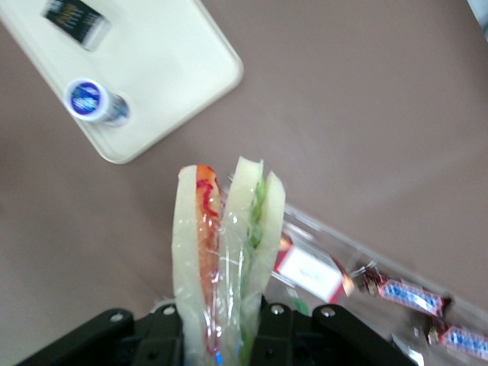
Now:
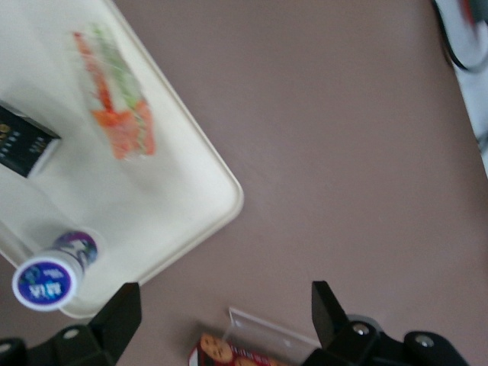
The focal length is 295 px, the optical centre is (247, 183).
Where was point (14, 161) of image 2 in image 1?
[75, 30]
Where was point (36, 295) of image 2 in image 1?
[80, 106]
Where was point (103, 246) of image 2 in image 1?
[133, 108]
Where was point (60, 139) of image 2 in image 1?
[108, 22]
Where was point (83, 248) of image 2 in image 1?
[117, 98]
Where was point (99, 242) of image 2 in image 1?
[131, 104]
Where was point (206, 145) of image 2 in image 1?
[214, 30]
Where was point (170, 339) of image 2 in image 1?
hidden
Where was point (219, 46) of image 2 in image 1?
out of view
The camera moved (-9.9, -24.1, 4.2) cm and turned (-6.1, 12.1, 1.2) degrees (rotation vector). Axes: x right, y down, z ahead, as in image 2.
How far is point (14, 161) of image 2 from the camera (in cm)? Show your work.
In image 1: (75, 30)
Lens distortion: small
With the camera's turn undone = (75, 30) rotated by (6.1, -12.1, -1.2) degrees = (-44, -40)
Parallax in y = -40 - 161 = -201 px
Pixels from centre = -40 - 183 = -223 px
Depth = (focal length * move down - pixels from centre * move ahead) / parallax = (295 * (-24.1) - (-223) * 4.2) / (-201) = (-7109.5 - (-936.6)) / (-201) = -6172.9 / (-201) = 30.7 cm
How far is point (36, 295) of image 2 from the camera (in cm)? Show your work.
In image 1: (80, 106)
Lens distortion: small
With the camera's turn undone = (80, 106) rotated by (6.1, -12.1, -1.2) degrees = (-27, 60)
Parallax in y = 60 - 295 = -235 px
Pixels from centre = 60 - 183 = -123 px
Depth = (focal length * move down - pixels from centre * move ahead) / parallax = (295 * (-24.1) - (-123) * 4.2) / (-235) = (-7109.5 - (-516.6)) / (-235) = -6592.9 / (-235) = 28.1 cm
